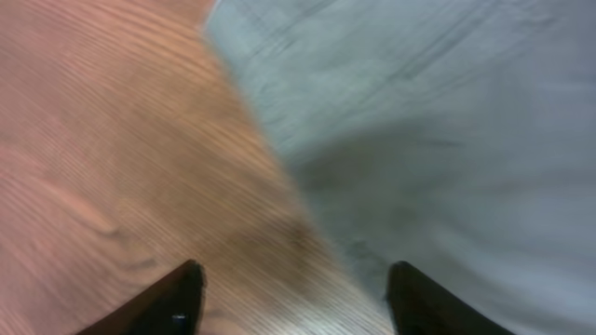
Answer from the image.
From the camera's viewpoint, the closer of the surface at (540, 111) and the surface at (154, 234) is the surface at (540, 111).
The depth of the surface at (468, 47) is 16 cm.
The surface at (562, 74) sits 15 cm from the camera.
